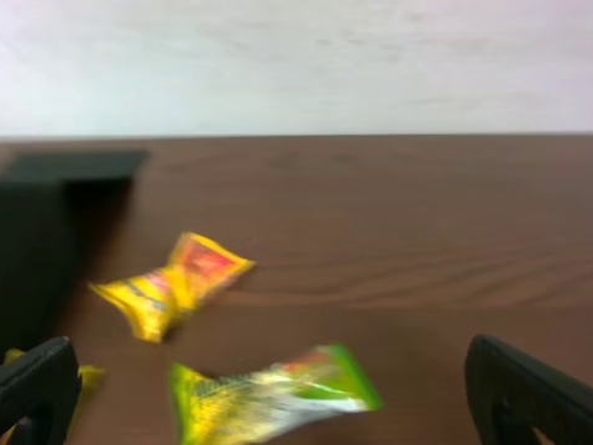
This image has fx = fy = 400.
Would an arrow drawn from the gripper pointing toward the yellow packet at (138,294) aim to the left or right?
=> left
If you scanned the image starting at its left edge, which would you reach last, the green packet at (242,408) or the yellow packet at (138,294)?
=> the green packet
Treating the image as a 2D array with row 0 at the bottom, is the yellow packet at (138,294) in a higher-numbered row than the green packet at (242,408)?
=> yes
